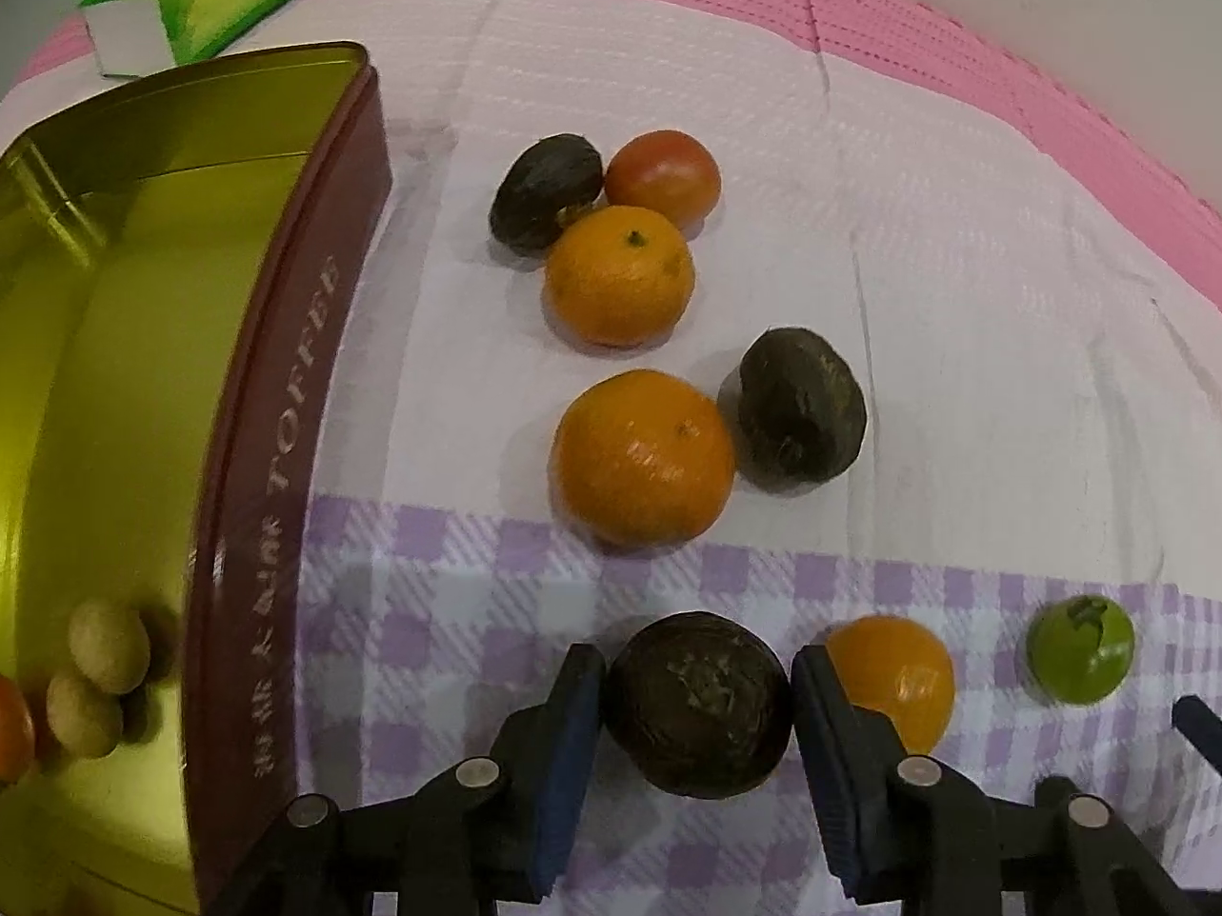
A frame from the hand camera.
Q1. For the small red tomato located at x=663, y=170 and the dark brown fruit located at x=694, y=695, which is farther from the camera?
A1. the small red tomato

Q2. Is the breadth of the dark brown fruit located at x=694, y=695 smaller than 0.8 inches? (Y/N)
A2. N

